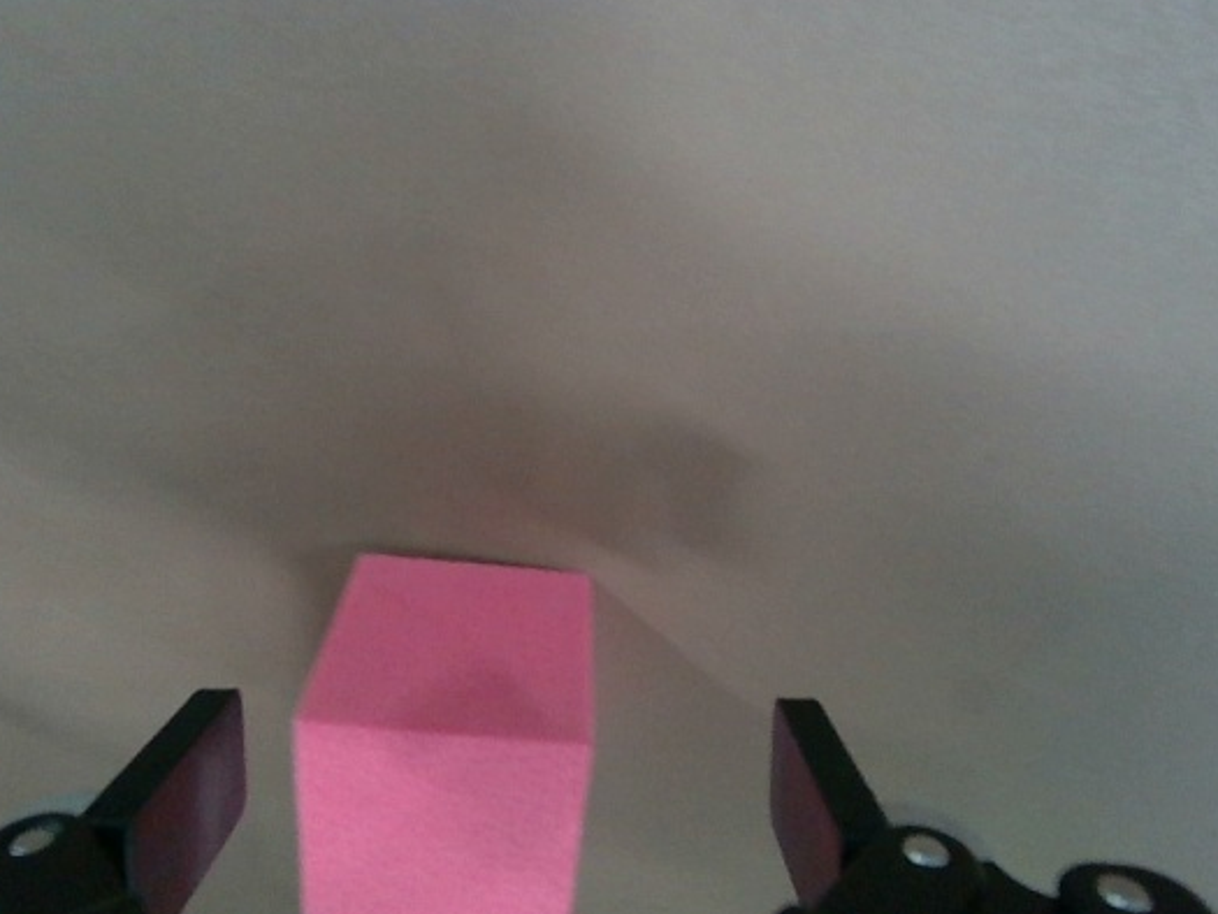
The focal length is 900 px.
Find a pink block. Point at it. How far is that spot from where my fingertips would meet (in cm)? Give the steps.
Where the fingertips would meet: pixel (510, 741), depth ≈ 16.4 cm
Pink block: pixel (444, 734), depth ≈ 16.7 cm
Ahead = object depth - fingertip depth = 16.7 - 16.4 = 0.3 cm
Right of the fingertips ≈ -1.2 cm
Down from the fingertips ≈ 0.0 cm
Total distance = √(ahead² + right² + down²) = √(0.3² + (-1.2)² + 0.0²) = 1.2 cm
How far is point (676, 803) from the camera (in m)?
0.25
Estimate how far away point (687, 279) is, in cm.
19.1
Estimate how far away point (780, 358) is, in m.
0.20
